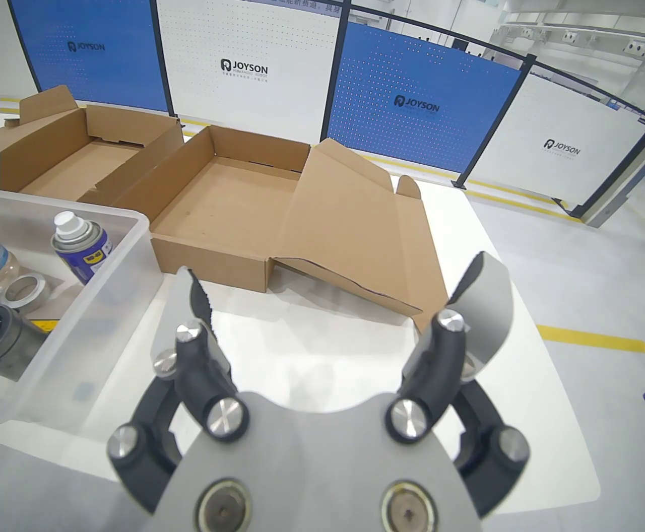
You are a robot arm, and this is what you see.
(1) Please identify which of the bare table located at (x=327, y=347) and point (x=144, y=122) is nearest the camera.
Solution: The bare table located at (x=327, y=347).
(2) Compare point (x=173, y=262) with point (x=328, y=161): which one is closer to the camera?
Solution: Point (x=173, y=262).
(3) how far away is point (x=311, y=353) from the camera in this shot
Solution: 0.274m.
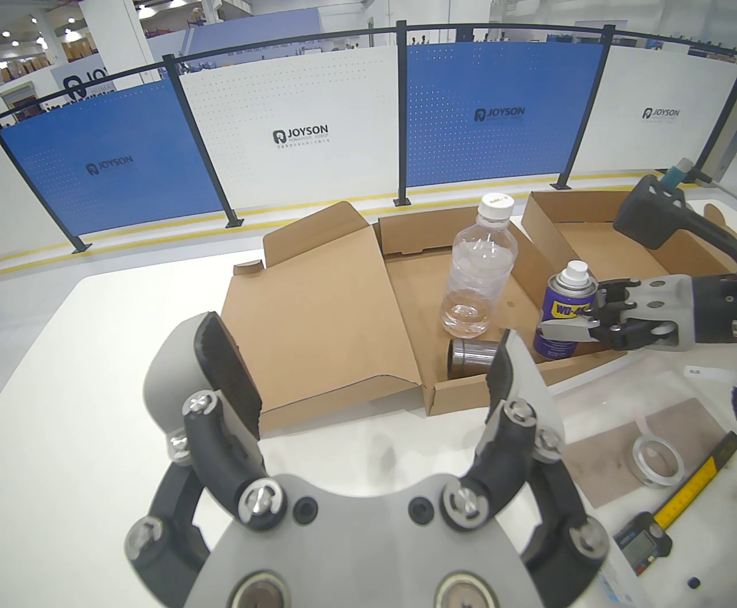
(4) Compare the white cap located at (x=497, y=208) with point (x=368, y=295): which one is closer to the camera?
Solution: The white cap located at (x=497, y=208).
(5) how far away is the flat brown sheet located at (x=654, y=425) from the camera in this shot
Solution: 0.274m.
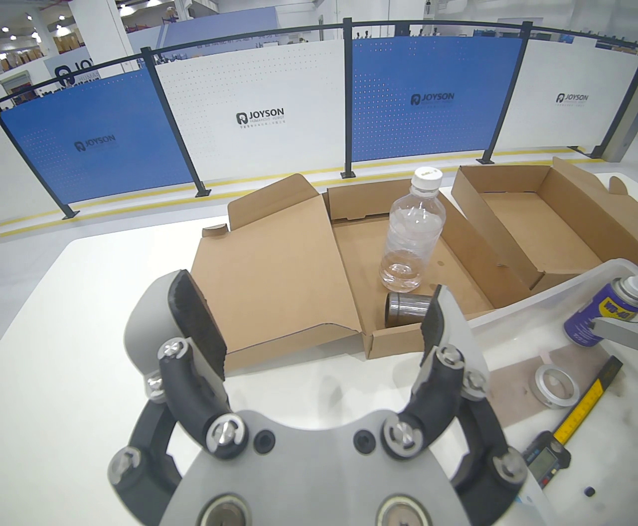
(6) Compare the steel sleeve located at (x=407, y=309) with point (x=160, y=44): which one is closer to the camera?
Solution: The steel sleeve located at (x=407, y=309).
(7) how far away is the bottle located at (x=409, y=240) from the camera in this shot
Solution: 0.295m.
